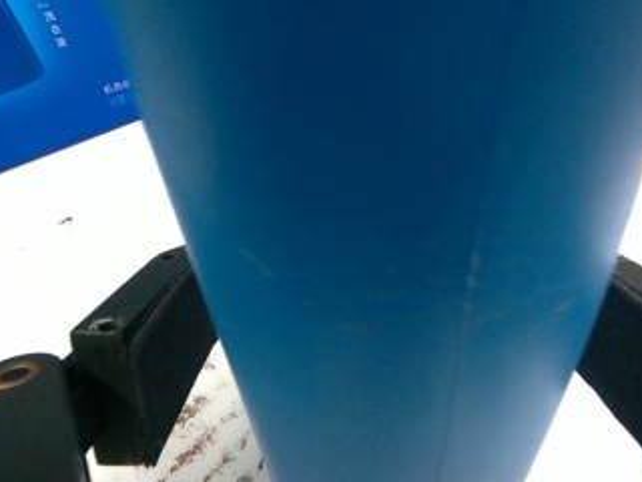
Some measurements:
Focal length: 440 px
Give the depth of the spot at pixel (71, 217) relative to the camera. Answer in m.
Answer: 0.245 metres, roughly.
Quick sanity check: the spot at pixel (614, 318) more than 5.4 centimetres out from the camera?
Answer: Yes.
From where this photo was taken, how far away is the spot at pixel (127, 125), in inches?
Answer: Roughly 12.8 inches.
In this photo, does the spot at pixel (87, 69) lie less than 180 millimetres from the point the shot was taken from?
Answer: No.
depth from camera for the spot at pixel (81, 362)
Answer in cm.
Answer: The depth is 6.6 centimetres.
